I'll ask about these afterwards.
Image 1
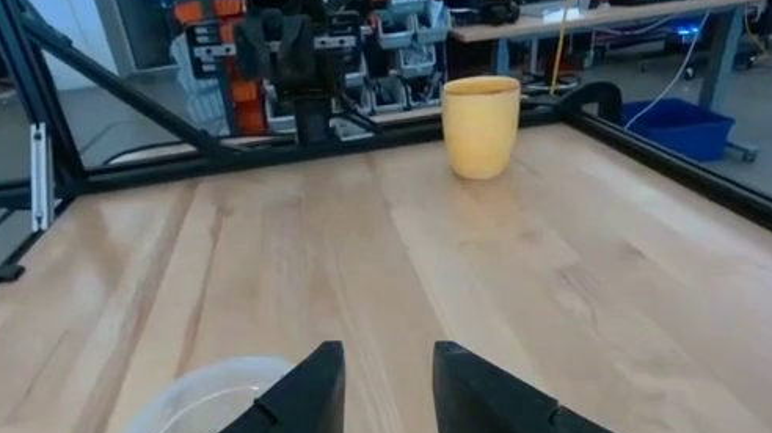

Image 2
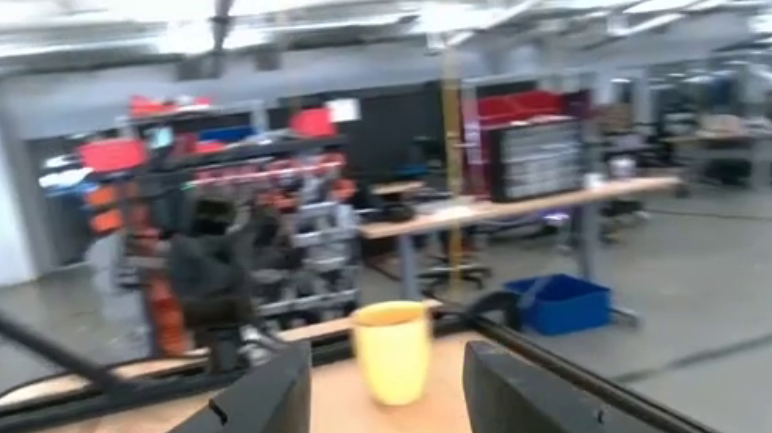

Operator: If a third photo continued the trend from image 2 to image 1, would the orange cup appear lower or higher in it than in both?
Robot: higher
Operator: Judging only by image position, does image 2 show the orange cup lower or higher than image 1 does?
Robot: lower
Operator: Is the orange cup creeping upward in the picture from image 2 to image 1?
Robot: yes
